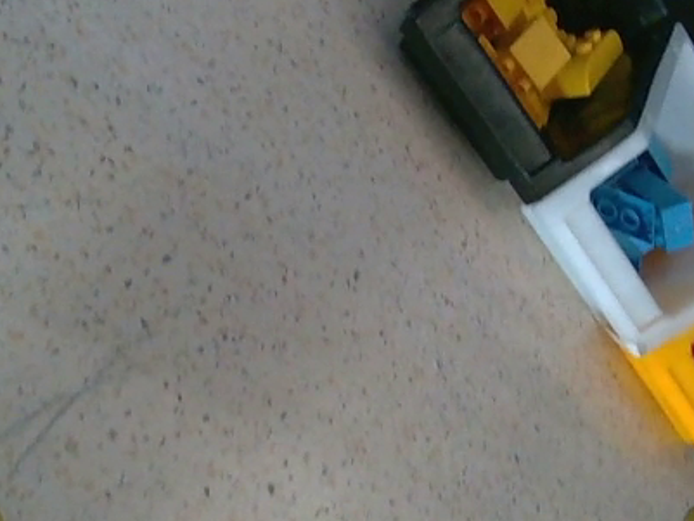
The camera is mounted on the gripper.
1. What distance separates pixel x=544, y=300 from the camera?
about 40.9 cm
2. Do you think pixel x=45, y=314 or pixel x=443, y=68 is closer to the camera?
pixel x=45, y=314
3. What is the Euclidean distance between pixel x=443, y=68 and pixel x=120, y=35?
about 16.1 cm
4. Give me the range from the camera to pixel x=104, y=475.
about 21.8 cm
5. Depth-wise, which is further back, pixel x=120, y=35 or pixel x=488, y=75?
pixel x=488, y=75
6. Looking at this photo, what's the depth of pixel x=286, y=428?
about 26.8 cm
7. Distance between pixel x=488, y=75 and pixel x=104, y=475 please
about 26.1 cm
